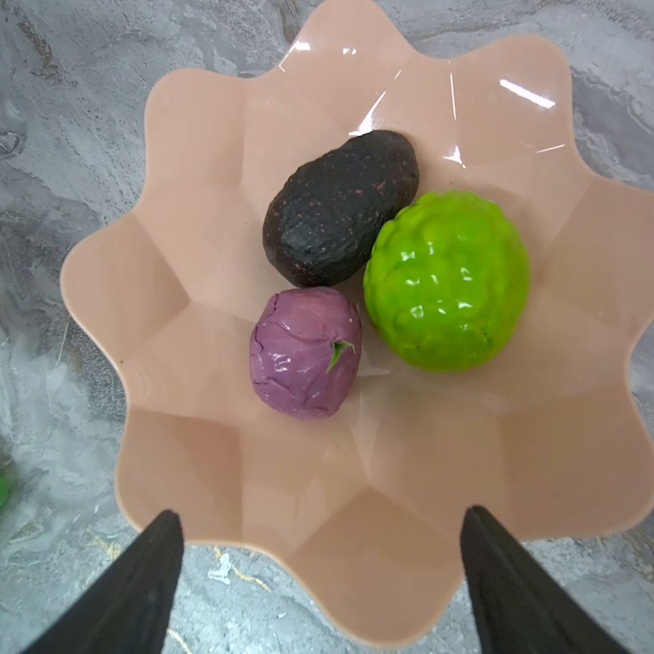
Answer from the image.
**Which direction should a lid resting on the purple ball near [306, 344] be shifted in the image to cover the bright green bumpy ball near [447, 271] instead, left or right?
A: right
B: left**
A

**Which is horizontally closer to the image's right edge, the purple ball near [306, 344] or the bright green bumpy ball near [447, 271]?
A: the bright green bumpy ball
B: the purple ball**
A

